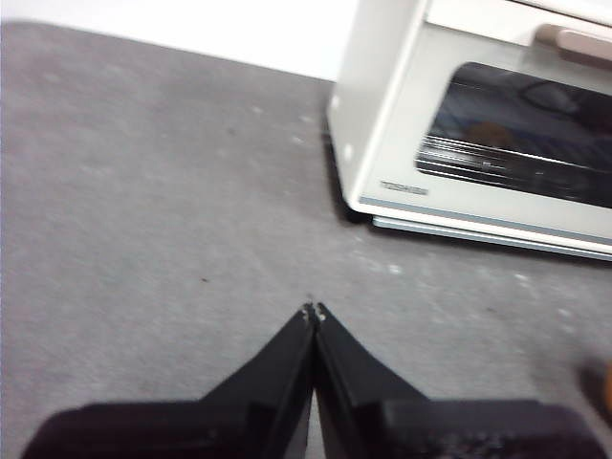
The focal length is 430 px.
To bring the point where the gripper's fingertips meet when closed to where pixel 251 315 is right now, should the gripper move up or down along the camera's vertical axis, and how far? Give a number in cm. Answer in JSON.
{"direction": "down", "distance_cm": 2.6}

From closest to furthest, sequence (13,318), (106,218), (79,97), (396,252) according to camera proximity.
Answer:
1. (13,318)
2. (106,218)
3. (396,252)
4. (79,97)

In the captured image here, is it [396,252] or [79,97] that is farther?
[79,97]

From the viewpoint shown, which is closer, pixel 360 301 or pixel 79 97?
pixel 360 301

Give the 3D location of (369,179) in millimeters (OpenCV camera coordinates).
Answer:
(45, -41, 345)

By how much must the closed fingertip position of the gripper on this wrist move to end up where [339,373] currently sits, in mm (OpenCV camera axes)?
(4, -1, -36)

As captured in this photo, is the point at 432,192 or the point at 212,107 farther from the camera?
the point at 212,107

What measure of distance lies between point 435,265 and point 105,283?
255mm

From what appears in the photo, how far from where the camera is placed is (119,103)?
519 millimetres

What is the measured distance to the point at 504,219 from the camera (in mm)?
372

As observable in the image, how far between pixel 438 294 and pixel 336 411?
0.271 metres

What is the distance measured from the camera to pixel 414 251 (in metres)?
0.382

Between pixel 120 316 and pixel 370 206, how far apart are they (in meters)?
0.203

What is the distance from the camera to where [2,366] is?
0.224 metres

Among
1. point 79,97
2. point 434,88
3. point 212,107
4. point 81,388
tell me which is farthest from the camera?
point 212,107

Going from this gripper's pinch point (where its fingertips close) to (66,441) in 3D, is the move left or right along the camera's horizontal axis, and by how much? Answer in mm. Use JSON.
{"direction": "left", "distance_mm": 30}

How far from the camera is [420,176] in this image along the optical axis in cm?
34.3

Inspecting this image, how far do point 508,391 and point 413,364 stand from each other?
2.40 inches

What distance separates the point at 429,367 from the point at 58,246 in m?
0.263

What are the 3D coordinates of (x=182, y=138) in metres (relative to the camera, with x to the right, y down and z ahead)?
(-0.143, -0.101, 0.477)

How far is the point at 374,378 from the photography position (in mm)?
85

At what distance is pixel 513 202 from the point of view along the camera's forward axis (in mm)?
362

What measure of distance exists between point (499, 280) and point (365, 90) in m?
0.199

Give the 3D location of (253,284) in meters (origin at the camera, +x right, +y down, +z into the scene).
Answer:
(-0.042, 0.039, 0.309)

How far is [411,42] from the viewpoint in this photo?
292 millimetres

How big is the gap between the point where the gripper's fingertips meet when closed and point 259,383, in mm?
41

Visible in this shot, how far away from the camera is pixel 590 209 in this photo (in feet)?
1.218
